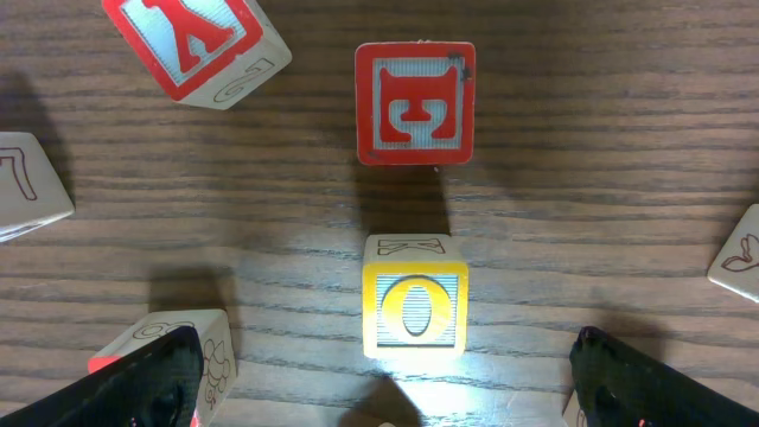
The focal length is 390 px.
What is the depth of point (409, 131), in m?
0.10
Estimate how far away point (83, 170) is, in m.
0.13
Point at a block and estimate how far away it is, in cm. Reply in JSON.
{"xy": [209, 46], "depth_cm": 9.5}
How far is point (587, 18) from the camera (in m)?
0.12
